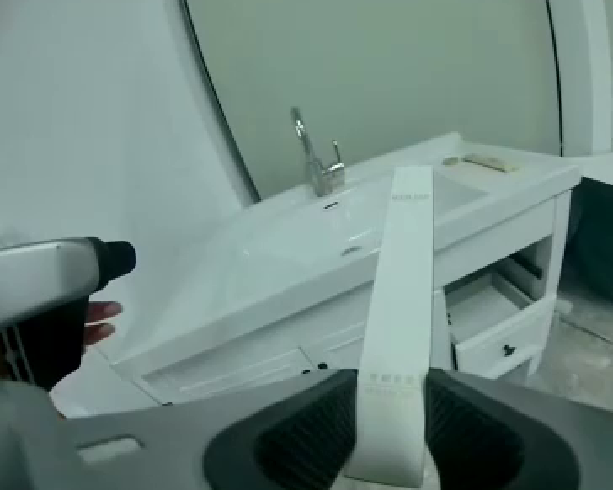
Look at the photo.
Of the spot at pixel x=325, y=159 and the spot at pixel x=403, y=465, the one farther from the camera is the spot at pixel x=325, y=159.
Measured point to point, the spot at pixel x=416, y=453 and the spot at pixel x=325, y=159 are 0.882 m apart.
In this image, the depth of the spot at pixel x=307, y=260 is roughly 0.692 m.
Of the two, the spot at pixel x=416, y=453 and the spot at pixel x=233, y=162, the one nearest the camera is the spot at pixel x=416, y=453.
